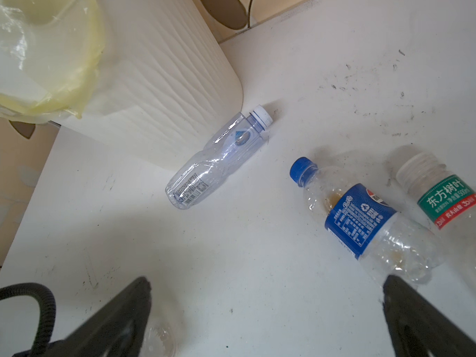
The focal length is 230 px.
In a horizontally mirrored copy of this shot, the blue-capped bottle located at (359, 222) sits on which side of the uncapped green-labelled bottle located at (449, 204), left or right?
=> Right
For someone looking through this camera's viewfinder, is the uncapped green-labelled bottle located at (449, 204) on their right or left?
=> Right
